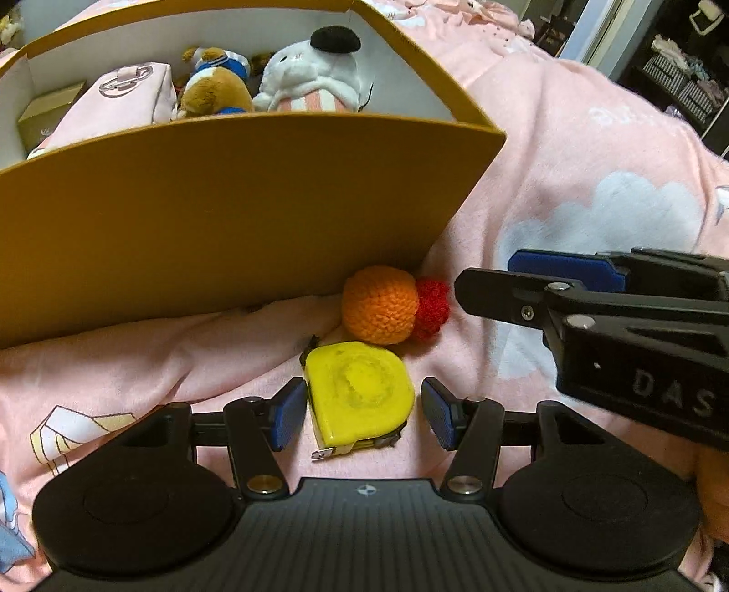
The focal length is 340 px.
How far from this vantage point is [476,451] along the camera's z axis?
0.234ft

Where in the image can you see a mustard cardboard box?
[228, 219]

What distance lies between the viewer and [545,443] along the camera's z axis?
0.07 metres

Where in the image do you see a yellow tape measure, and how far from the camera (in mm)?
[360, 401], 143 mm

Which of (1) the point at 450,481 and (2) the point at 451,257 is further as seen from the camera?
(2) the point at 451,257

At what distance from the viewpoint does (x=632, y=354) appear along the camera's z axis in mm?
52

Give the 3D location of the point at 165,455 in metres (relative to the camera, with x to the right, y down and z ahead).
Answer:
(-0.045, 0.034, 0.061)

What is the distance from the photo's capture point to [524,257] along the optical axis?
0.15 meters

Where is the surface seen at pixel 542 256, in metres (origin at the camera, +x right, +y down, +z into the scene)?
(0.084, -0.023, 0.146)

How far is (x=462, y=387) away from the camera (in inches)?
6.65

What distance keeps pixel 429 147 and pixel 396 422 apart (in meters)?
0.11

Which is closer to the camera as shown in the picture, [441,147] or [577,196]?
[441,147]

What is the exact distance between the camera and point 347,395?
144mm

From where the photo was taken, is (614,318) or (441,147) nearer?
(614,318)

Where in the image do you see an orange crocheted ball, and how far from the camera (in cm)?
[381, 305], 16.0 cm

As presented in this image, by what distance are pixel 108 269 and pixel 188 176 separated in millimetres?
60

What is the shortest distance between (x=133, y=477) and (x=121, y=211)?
0.08 metres

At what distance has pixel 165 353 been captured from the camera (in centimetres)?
14.4

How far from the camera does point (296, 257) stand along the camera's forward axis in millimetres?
151

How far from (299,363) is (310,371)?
0.02 metres
